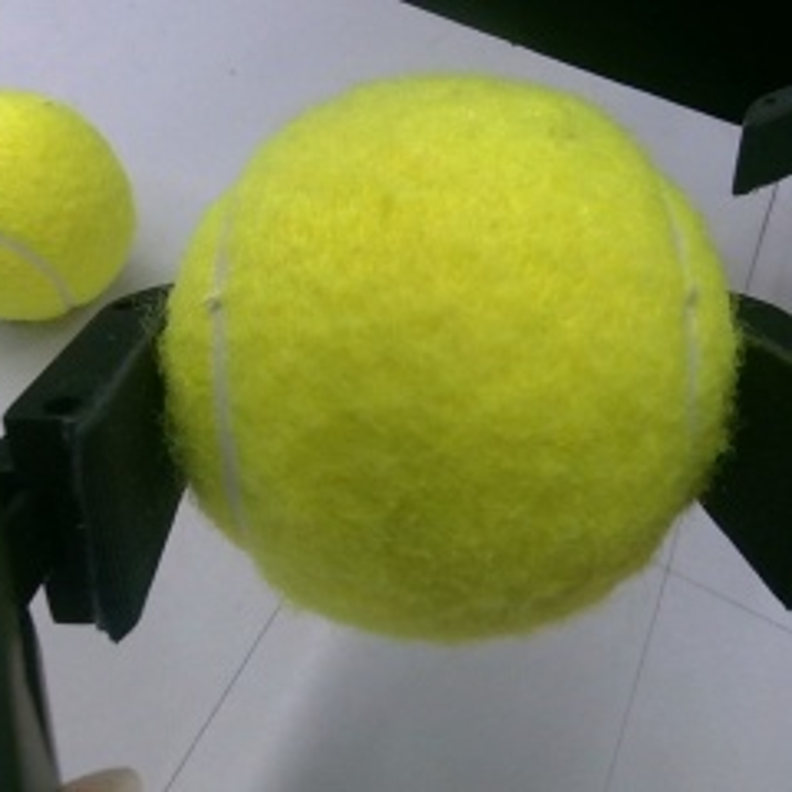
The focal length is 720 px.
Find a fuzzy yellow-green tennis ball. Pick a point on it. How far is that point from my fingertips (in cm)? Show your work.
Where the fingertips would meet: pixel (417, 365), depth: about 10.8 cm
Fuzzy yellow-green tennis ball: pixel (8, 196), depth: about 18.6 cm
Ahead = object depth - fingertip depth = 18.6 - 10.8 = 7.8 cm
Right of the fingertips: about -10.3 cm
Down from the fingertips: about -4.8 cm
Straight-line distance = sqrt(ahead^2 + right^2 + down^2) = sqrt(7.8^2 + (-10.3)^2 + (-4.8)^2) = 13.8 cm
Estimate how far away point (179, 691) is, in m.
0.174
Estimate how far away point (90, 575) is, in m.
0.083
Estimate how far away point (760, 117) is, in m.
0.185
